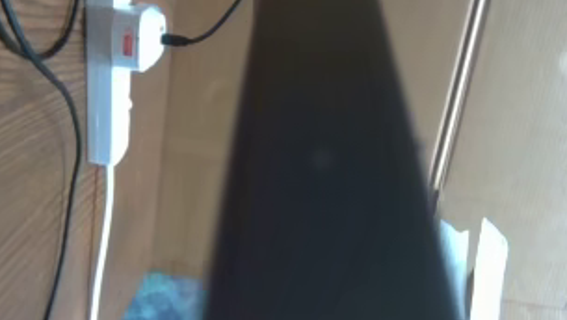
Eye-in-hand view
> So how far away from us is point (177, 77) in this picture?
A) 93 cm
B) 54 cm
A
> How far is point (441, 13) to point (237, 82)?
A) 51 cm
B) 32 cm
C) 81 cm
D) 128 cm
B
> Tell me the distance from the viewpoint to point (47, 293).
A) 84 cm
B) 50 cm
B
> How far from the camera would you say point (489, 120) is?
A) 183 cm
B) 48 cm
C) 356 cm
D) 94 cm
D
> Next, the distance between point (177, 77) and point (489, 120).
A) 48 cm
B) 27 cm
A
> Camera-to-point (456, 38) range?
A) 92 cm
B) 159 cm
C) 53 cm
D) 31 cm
A
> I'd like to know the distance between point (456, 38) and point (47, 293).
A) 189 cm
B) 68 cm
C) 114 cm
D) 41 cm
B
